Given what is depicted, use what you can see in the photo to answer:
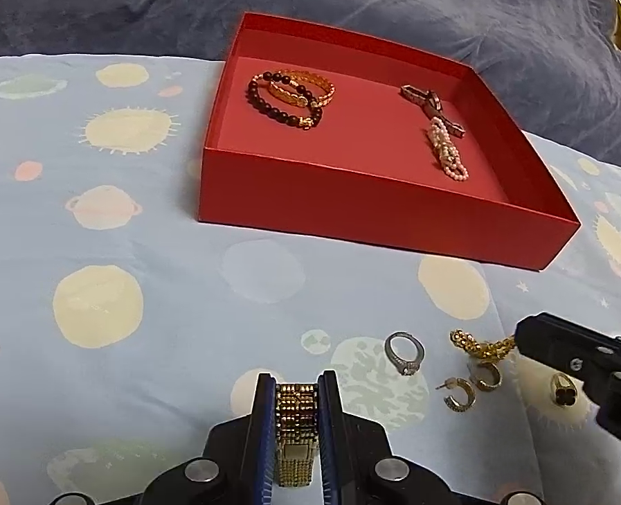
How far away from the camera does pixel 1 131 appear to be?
24.4 centimetres

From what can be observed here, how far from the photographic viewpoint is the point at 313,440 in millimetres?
112

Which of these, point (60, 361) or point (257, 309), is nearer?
point (60, 361)

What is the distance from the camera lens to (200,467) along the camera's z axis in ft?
0.248

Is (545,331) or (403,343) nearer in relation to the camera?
(545,331)

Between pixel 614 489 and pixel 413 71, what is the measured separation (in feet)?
1.320

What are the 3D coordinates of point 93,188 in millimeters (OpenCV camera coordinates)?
(-127, -39, 229)

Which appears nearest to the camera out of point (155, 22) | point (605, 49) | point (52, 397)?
point (52, 397)

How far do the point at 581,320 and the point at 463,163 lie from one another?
16.4 cm

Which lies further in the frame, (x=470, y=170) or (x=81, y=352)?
(x=470, y=170)

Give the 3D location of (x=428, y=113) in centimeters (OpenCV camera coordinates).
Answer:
(11.4, -13.5, 39.2)

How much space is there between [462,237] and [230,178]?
0.142 meters

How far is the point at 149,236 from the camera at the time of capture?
217 mm

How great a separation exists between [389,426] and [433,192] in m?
0.123

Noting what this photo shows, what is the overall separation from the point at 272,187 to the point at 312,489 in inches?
5.69

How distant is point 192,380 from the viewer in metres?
0.171

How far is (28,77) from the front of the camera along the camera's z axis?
29.9 centimetres

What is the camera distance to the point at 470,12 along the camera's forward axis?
87.4 cm

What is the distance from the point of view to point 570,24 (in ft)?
3.438

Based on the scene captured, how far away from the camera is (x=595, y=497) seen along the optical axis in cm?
17.0

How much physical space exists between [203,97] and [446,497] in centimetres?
32.7

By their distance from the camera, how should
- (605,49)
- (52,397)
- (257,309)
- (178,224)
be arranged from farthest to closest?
(605,49)
(178,224)
(257,309)
(52,397)

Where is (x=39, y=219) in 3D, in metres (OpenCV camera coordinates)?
(-0.150, -0.021, 0.204)
